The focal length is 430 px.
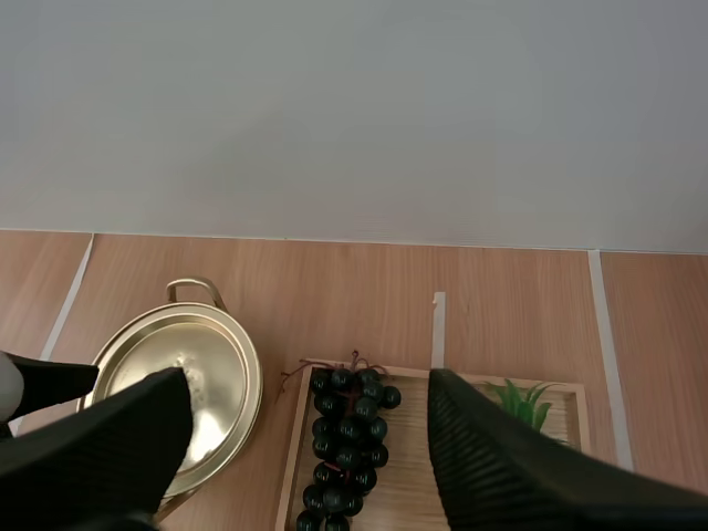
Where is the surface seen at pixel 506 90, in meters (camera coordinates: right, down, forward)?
(0.103, -0.124, 0.295)

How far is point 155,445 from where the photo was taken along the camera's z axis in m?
0.096

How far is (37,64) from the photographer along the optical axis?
1.044 feet

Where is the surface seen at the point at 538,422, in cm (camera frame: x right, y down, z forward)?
(15.0, 12.6, 35.2)

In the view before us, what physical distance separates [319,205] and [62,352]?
35.1 centimetres

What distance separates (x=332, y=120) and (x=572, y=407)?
0.329 metres

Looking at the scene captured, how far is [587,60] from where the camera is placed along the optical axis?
0.266 metres

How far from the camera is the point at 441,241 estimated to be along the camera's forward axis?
0.494m

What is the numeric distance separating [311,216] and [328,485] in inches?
10.64

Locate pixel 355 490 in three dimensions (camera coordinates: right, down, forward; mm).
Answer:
(-1, 184, 355)

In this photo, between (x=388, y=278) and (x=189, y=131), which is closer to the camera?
(x=189, y=131)

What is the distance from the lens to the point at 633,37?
24.9 centimetres

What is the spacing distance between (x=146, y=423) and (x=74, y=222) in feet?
1.891

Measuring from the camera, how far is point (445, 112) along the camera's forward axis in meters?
0.319

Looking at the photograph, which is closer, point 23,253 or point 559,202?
point 559,202

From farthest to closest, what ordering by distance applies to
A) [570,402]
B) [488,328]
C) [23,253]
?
[23,253], [488,328], [570,402]

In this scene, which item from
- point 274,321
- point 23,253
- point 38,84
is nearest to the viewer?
point 38,84

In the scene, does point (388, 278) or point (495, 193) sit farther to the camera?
point (388, 278)

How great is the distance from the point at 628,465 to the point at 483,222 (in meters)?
0.257

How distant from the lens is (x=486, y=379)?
0.400m

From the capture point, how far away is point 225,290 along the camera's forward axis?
1.676 feet

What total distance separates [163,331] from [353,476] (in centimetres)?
22.7

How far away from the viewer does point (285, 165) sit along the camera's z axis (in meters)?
0.399
